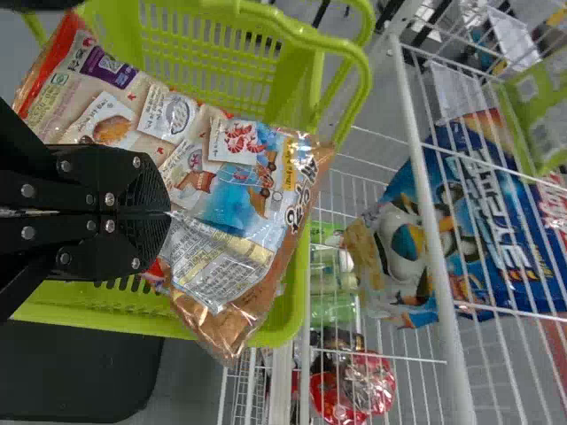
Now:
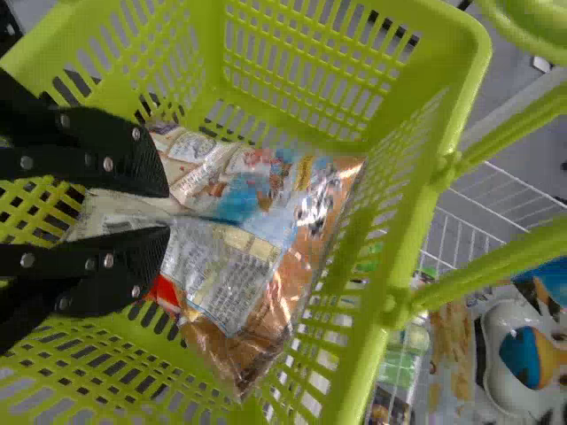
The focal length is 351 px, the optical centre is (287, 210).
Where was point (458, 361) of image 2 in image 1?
[371, 266]
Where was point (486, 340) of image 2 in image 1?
[383, 244]
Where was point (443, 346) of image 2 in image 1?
[359, 262]
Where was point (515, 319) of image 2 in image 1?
[395, 223]
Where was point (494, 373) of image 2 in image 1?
[392, 261]
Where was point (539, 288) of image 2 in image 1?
[405, 198]
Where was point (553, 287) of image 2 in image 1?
[411, 194]
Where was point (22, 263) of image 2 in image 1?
on the gripper
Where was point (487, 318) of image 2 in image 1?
[380, 230]
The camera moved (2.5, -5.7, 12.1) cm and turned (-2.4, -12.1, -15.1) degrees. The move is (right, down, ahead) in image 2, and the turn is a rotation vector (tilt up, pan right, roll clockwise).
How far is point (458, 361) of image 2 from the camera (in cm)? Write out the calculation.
Same point in image 1: (371, 266)
Lens distortion: small
With the camera's turn undone = (371, 266) rotated by (2.4, 12.1, 15.1) degrees = (436, 286)
Disparity in y = 286 − 361 = -75 px
Pixels from centre = 286 − 210 = 76 px
Depth = (focal length × move down − pixels from centre × move ahead) ÷ disparity = (351 × (-5.7) − 76 × 12.1) ÷ (-75) = (-2000.7 − 919.6) ÷ (-75) = -2920.3 ÷ (-75) = 38.9 cm
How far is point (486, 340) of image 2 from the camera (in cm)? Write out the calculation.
Same point in image 1: (383, 244)
Lens distortion: small
With the camera's turn undone = (383, 244) rotated by (2.4, 12.1, 15.1) degrees = (456, 267)
Disparity in y = 267 − 340 = -73 px
Pixels from centre = 267 − 210 = 57 px
Depth = (focal length × move down − pixels from centre × move ahead) ÷ disparity = (351 × (-5.7) − 57 × 12.1) ÷ (-73) = (-2000.7 − 689.7) ÷ (-73) = -2690.4 ÷ (-73) = 36.9 cm
